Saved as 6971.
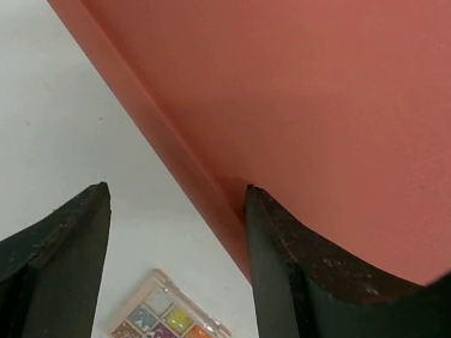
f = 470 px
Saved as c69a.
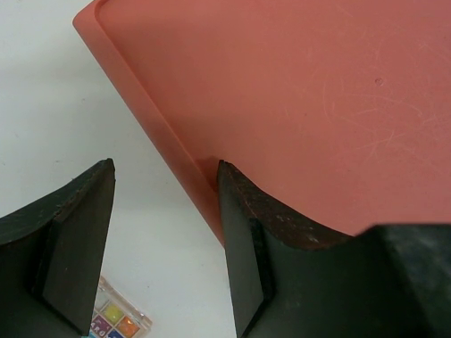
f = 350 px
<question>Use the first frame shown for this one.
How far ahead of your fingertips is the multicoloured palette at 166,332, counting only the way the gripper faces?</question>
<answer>2.7 centimetres.</answer>
